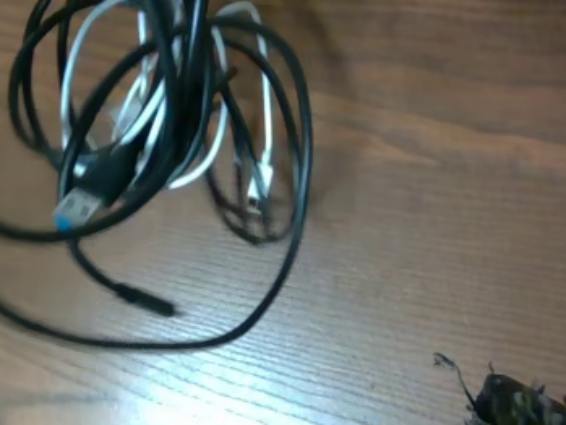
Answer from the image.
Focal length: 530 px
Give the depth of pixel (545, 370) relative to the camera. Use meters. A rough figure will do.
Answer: about 0.30m
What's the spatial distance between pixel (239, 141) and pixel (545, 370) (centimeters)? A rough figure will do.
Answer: about 21cm
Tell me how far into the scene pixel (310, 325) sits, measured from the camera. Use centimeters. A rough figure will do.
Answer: about 31cm
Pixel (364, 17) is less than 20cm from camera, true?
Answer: no
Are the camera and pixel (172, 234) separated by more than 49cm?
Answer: no
